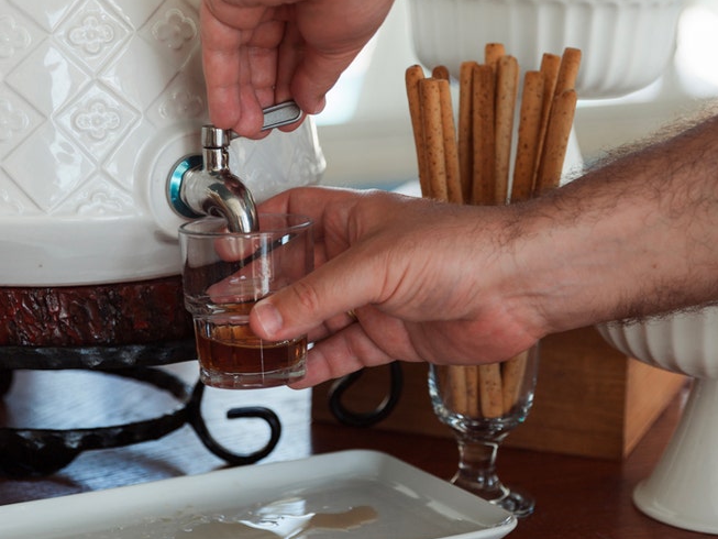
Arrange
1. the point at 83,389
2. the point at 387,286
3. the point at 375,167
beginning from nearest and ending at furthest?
the point at 387,286 → the point at 83,389 → the point at 375,167

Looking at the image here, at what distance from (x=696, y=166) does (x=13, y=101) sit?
0.48 meters

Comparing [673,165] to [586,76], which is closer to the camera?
[673,165]

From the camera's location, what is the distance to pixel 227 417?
105 centimetres

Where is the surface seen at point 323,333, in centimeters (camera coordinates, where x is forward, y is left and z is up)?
(102, 3, -5)

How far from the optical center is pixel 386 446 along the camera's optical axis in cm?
111

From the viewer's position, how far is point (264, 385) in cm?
87

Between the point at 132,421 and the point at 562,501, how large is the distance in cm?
36

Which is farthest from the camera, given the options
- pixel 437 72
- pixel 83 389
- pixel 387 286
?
pixel 83 389

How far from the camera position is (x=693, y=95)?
5125 millimetres

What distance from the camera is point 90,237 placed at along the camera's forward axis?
899 millimetres

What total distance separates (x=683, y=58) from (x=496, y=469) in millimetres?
4364

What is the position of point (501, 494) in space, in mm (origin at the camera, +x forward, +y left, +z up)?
(976, -108, -170)

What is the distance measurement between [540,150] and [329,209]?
169 millimetres

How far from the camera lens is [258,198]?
996mm

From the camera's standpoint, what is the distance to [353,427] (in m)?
1.15

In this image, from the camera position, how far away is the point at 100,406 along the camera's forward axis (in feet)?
3.93

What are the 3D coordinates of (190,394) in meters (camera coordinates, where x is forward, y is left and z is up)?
(1.18, 0.16, -0.12)

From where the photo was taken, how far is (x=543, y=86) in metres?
0.96

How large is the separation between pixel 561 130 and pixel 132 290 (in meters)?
0.33

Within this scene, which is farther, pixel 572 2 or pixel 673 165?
pixel 572 2

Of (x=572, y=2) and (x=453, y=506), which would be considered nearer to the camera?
(x=453, y=506)

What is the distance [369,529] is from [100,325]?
24 cm
